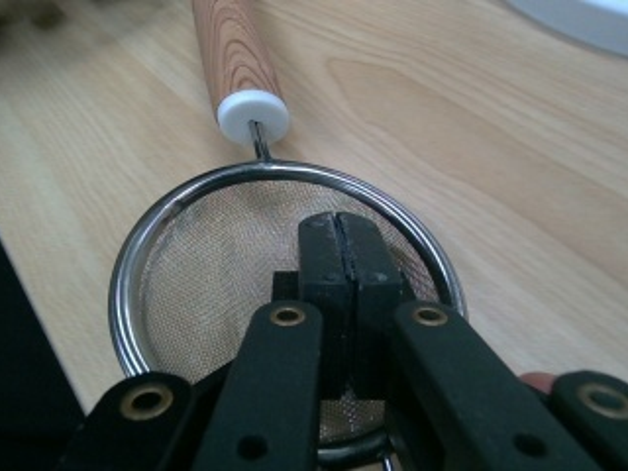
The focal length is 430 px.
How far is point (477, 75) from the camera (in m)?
0.135
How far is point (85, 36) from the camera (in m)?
0.195
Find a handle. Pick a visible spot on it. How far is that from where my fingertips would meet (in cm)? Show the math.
Where the fingertips would meet: at (342, 260), depth ≈ 11.2 cm
Handle: at (238, 71), depth ≈ 11.8 cm
Forward = object depth - fingertip depth = 11.8 - 11.2 = 0.6 cm
Right of the fingertips ≈ -2.8 cm
Down from the fingertips ≈ -5.2 cm
Distance = √(forward² + right² + down²) = √(0.6² + (-2.8)² + (-5.2)²) = 5.9 cm
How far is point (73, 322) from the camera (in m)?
0.123
